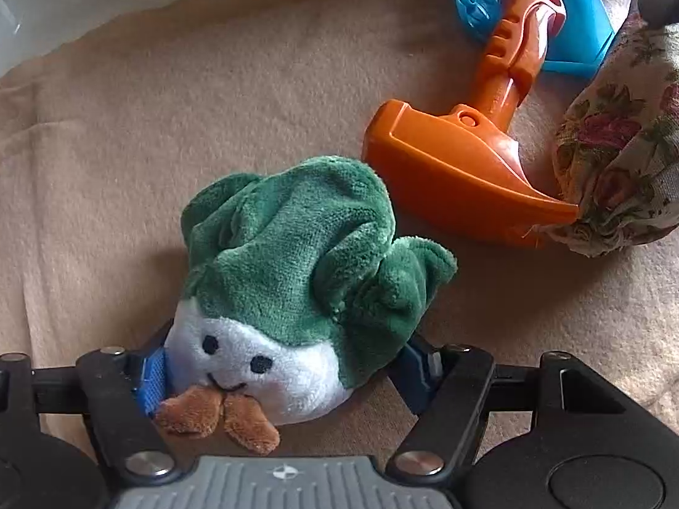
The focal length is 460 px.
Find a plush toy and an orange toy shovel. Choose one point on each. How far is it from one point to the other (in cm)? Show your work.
Plush toy: at (297, 264), depth ~ 11.3 cm
Orange toy shovel: at (458, 160), depth ~ 13.8 cm
Gap across the image ~ 5.9 cm
Depth gap = 13.8 - 11.3 = 2.5 cm
Total distance = sqrt(gap across the image**2 + depth gap**2) = sqrt(5.9**2 + 2.5**2) = 6.4 cm
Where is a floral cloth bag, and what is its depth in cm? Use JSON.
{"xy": [654, 142], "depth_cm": 11.4}
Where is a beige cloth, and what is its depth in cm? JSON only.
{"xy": [83, 165], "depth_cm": 18.5}
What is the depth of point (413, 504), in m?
0.052
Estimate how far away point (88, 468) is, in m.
0.056
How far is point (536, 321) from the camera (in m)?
0.153
